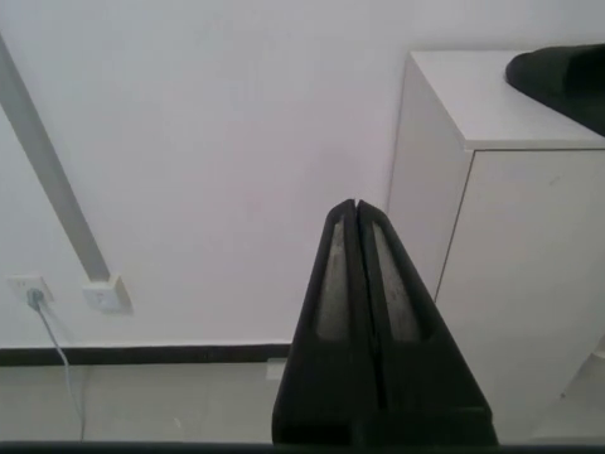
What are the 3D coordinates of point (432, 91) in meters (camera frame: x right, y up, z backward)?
(0.131, 0.136, -0.407)

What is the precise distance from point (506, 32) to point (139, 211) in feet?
1.967

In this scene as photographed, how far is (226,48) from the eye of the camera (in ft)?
1.741

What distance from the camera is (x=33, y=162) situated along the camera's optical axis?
60.5cm

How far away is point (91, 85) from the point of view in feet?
1.828

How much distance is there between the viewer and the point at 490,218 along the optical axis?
1.200 ft

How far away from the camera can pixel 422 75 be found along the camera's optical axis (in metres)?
0.445

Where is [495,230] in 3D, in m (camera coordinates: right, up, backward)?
(0.181, -0.003, -0.375)

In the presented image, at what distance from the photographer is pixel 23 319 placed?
844mm

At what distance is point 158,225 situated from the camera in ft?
2.288

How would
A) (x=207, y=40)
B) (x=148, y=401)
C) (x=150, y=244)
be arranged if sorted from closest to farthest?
(x=207, y=40), (x=150, y=244), (x=148, y=401)

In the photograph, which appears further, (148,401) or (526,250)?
(148,401)

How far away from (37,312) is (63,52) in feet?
1.721

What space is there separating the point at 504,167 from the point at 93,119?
0.532 m

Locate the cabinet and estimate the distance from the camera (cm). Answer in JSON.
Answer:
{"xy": [551, 290], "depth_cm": 43.4}

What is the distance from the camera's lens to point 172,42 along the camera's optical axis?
1.724 ft

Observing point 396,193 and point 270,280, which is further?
point 270,280

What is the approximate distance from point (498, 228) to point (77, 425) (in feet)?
2.933
